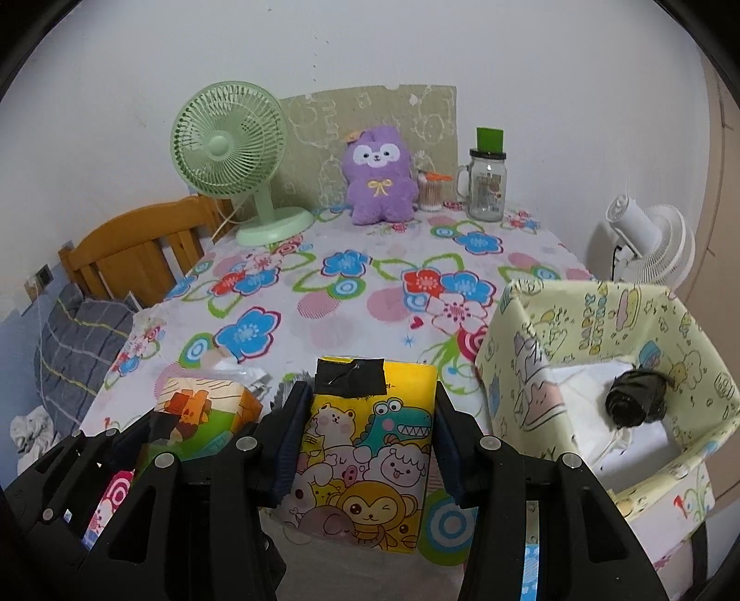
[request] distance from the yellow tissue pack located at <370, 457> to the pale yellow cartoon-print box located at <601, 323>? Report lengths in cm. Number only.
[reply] 21.6
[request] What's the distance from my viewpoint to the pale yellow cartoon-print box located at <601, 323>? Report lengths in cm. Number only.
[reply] 17.8
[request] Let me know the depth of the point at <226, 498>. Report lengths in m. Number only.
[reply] 0.054
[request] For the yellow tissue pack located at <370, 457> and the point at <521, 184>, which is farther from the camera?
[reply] point at <521, 184>
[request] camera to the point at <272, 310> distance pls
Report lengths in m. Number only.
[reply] 0.342
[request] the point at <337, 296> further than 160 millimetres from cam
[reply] Yes
